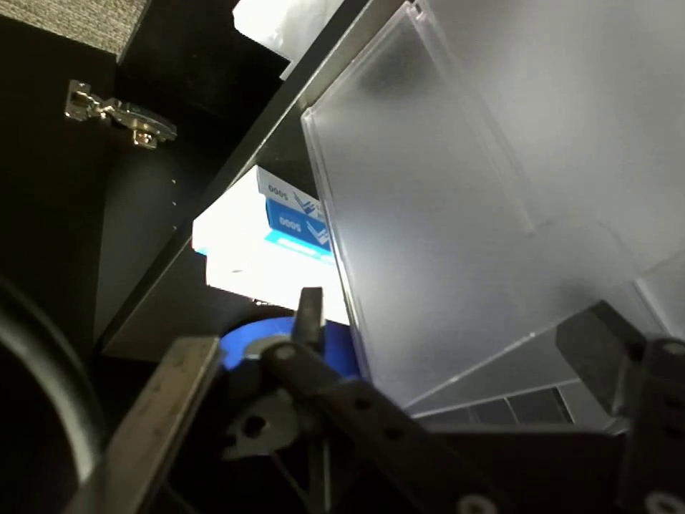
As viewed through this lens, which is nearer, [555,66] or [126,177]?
[555,66]

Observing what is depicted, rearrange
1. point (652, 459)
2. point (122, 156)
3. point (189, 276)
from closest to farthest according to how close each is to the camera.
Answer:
point (652, 459)
point (189, 276)
point (122, 156)

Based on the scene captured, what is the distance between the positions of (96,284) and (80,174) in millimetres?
126

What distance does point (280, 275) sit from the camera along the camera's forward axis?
0.27 metres

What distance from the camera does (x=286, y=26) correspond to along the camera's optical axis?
533 mm

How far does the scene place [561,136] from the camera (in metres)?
0.16

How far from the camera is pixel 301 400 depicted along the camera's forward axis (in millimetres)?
101

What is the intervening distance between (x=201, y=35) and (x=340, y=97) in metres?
0.42

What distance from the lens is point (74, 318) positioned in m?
0.41

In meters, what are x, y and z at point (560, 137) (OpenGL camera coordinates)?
(0.065, 0.036, -0.156)

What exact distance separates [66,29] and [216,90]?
0.20 metres

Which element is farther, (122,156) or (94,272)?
(122,156)

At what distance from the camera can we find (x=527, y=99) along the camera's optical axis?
0.545 ft

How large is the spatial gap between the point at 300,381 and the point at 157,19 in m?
0.59

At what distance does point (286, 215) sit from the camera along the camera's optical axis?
0.26 m

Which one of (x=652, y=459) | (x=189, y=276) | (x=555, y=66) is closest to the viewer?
(x=652, y=459)

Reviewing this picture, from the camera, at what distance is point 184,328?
0.39 m

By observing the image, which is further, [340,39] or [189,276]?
[189,276]

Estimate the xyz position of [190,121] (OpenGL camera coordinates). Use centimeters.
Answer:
(-17.9, 16.0, -62.3)

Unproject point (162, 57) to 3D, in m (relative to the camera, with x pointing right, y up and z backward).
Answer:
(-0.206, 0.229, -0.607)

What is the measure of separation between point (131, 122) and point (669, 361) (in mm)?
559

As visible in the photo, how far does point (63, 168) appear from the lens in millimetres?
497

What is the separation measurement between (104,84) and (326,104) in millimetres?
442
